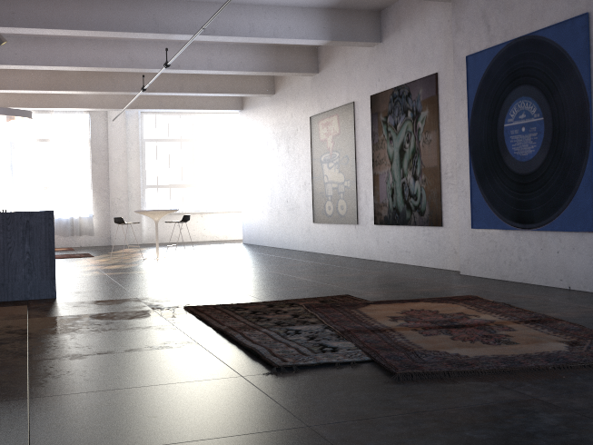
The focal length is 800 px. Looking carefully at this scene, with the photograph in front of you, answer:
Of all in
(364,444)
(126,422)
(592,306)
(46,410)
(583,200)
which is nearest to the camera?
(364,444)

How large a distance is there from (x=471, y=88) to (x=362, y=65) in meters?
3.95

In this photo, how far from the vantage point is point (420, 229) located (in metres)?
11.6

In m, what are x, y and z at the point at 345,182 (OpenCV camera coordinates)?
(0.87, -0.70, 14.27)

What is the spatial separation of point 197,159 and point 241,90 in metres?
6.00

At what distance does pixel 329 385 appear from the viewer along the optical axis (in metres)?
4.13

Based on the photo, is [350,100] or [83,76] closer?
[350,100]

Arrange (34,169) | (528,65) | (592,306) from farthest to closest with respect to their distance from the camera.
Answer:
(34,169), (528,65), (592,306)

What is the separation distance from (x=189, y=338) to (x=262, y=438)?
8.67ft

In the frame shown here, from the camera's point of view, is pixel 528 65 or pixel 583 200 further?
pixel 528 65

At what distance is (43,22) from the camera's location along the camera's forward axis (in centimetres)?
1102

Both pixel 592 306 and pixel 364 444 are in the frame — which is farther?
pixel 592 306

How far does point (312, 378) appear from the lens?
431cm

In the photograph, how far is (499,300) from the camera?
739cm

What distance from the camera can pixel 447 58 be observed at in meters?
10.7

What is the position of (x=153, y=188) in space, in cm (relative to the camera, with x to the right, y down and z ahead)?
(-409, -98, 2315)

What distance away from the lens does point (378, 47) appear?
12.8 metres

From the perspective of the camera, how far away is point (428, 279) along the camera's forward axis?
962 cm

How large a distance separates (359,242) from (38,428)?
1054cm

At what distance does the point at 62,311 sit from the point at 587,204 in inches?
202

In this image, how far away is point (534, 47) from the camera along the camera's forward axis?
8454 millimetres

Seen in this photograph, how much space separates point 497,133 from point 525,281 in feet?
5.70

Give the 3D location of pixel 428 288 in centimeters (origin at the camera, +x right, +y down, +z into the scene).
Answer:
(141, 70, 861)
